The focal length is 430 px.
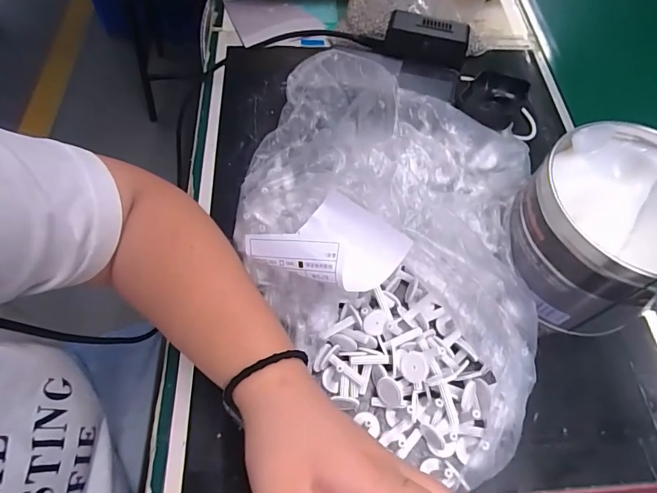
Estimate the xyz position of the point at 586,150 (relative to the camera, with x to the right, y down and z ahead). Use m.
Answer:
(0.198, -0.073, 0.327)

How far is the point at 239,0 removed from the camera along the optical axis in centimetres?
53.1

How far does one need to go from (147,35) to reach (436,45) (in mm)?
1246

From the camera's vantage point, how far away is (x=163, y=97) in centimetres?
131.4

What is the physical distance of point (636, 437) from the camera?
302mm

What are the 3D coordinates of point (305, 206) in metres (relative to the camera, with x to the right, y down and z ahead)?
(-0.017, -0.031, 0.325)

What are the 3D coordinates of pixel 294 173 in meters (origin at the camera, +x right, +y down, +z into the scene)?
(-0.028, -0.061, 0.356)

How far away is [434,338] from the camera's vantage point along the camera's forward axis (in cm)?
31.1

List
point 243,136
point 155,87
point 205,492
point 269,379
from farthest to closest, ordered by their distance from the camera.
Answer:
point 155,87 > point 243,136 > point 205,492 > point 269,379

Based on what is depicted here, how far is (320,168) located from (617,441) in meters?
0.30

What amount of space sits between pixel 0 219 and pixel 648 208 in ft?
1.39

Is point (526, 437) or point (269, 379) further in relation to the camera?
point (526, 437)

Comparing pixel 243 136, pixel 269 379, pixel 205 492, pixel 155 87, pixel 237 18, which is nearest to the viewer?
pixel 269 379

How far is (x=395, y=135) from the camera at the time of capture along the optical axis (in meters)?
0.33

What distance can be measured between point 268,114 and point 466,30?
0.21 m

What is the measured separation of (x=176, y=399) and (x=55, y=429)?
0.233 feet

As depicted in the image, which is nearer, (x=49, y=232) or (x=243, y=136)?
(x=49, y=232)

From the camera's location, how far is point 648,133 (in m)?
0.31

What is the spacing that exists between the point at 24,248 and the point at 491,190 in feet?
1.05

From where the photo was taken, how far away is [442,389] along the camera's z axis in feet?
0.92

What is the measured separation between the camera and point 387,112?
0.34 metres

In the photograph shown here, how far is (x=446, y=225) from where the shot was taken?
29.5 cm

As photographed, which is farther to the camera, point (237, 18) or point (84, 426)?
point (237, 18)
